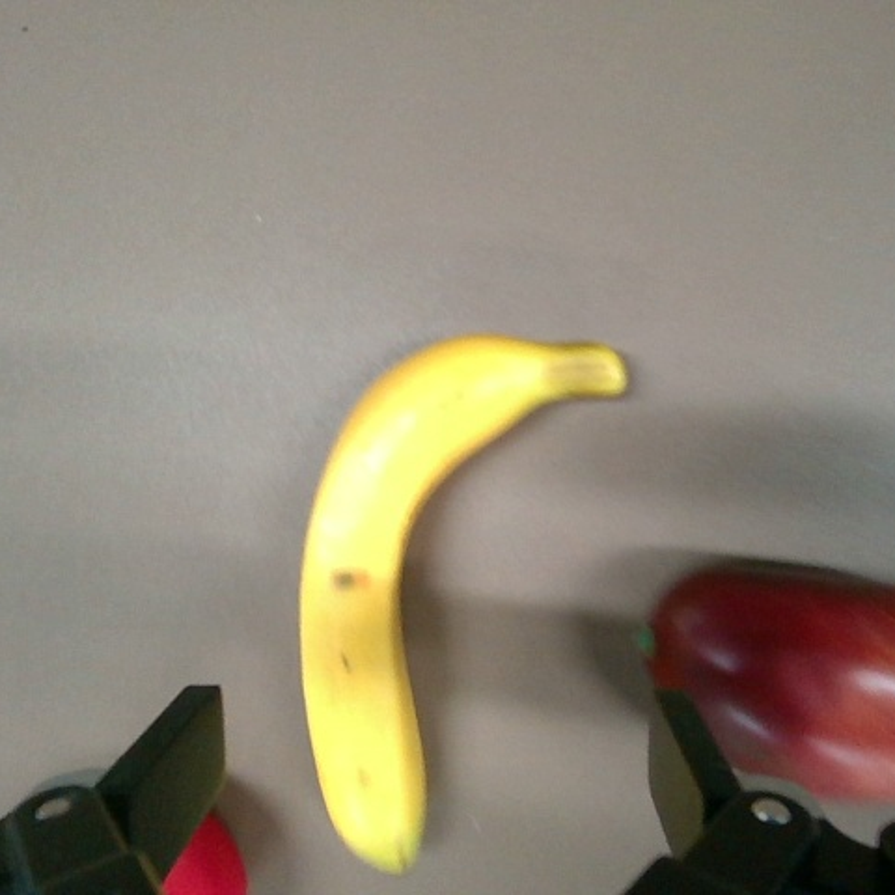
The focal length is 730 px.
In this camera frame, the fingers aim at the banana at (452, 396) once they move up.
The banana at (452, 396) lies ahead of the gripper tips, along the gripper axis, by 0.073 metres.
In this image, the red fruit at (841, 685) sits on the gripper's right.
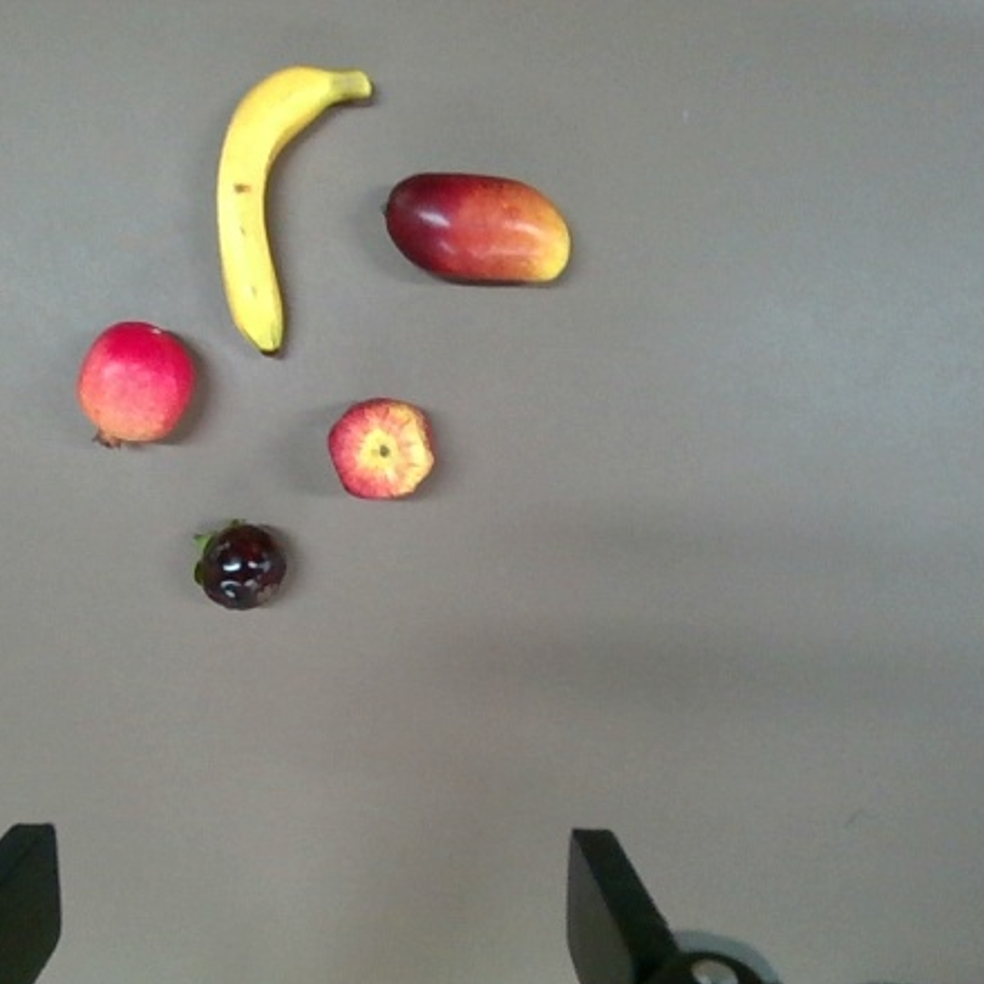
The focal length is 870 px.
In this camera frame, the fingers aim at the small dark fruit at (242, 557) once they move up.
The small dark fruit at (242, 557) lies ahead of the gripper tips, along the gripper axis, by 0.434 metres.
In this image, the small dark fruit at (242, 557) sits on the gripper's left.
